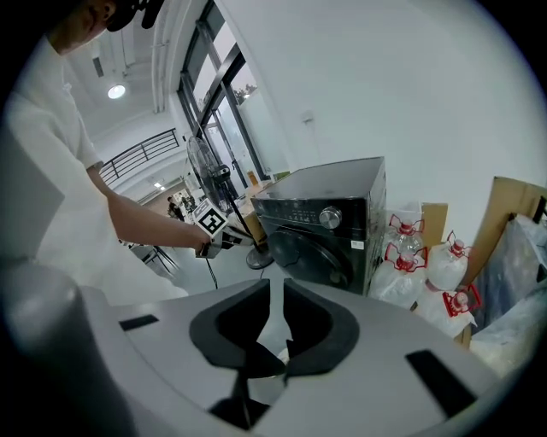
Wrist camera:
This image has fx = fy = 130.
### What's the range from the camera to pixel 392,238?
around 0.55 m

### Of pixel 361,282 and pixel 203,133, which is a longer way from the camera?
pixel 203,133

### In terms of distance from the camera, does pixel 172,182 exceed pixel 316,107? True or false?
true

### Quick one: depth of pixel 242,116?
around 1.75 m

